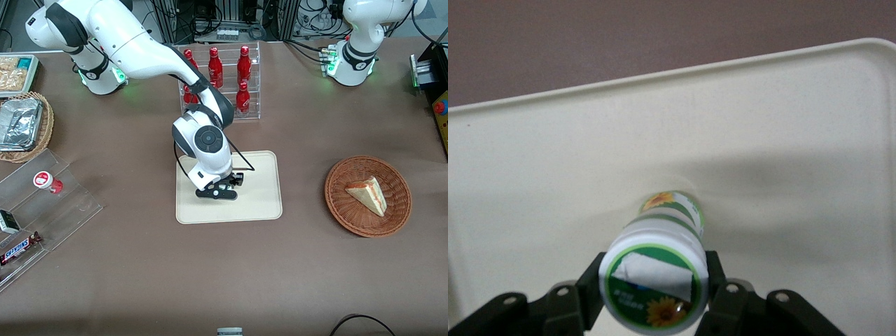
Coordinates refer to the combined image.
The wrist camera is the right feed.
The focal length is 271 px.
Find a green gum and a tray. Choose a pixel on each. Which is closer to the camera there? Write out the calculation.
Green gum: pixel (654, 284), depth ≈ 11.7 cm
Tray: pixel (784, 140), depth ≈ 20.0 cm
Comparison: 11.7 < 20.0
Answer: green gum
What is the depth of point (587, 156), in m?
0.212
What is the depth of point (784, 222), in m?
0.208
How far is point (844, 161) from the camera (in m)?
0.198
